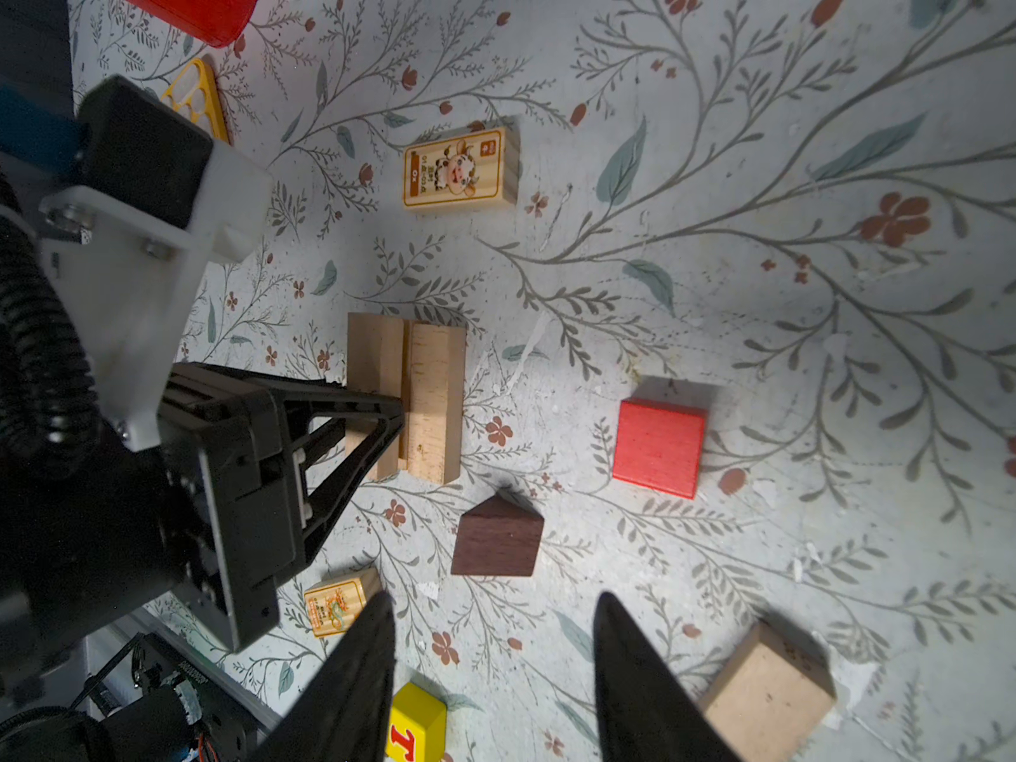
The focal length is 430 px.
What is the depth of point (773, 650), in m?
0.14
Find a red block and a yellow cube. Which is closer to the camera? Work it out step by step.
Red block: pixel (662, 430), depth ≈ 15.8 cm
Yellow cube: pixel (421, 712), depth ≈ 23.4 cm
Compare the depths: 15.8 < 23.4
Closer: red block
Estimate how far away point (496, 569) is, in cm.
20.2
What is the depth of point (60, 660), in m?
0.12
